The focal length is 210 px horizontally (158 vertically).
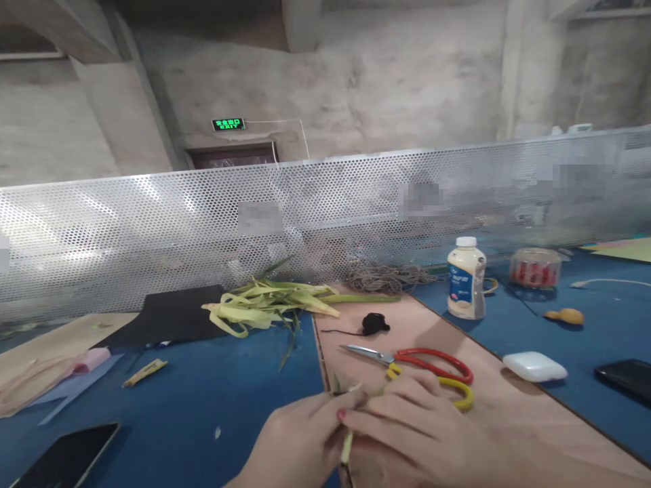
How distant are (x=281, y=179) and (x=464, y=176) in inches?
21.32

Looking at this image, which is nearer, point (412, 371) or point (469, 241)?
point (412, 371)

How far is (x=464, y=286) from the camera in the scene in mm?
428

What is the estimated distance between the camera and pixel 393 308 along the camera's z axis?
0.516 meters

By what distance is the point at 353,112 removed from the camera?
223.1 cm

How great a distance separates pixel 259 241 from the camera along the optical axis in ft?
2.050

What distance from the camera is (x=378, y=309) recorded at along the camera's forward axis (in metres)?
0.517

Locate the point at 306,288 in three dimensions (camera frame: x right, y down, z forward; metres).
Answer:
(-0.054, 0.166, 0.600)

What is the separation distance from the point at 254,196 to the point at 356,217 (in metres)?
0.306

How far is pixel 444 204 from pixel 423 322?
0.468 metres

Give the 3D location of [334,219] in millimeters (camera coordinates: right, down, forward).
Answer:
(24, -97, 629)

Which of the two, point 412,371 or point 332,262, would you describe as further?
point 332,262

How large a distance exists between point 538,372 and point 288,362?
0.359 metres

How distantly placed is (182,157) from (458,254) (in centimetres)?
271.0

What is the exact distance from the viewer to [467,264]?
41.4 centimetres

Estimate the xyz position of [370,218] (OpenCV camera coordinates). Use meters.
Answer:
(0.135, -0.103, 0.655)

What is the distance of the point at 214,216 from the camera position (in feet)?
1.920

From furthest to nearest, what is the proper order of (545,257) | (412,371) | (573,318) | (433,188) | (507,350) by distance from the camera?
(433,188) > (545,257) > (573,318) > (507,350) > (412,371)

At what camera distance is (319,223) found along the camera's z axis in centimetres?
62.8

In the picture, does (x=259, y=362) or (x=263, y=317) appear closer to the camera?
(x=259, y=362)

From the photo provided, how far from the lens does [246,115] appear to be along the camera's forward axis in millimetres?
2108

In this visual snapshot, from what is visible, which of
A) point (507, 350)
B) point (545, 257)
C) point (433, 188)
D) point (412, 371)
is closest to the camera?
point (412, 371)

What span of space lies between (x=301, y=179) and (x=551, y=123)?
122.81 inches
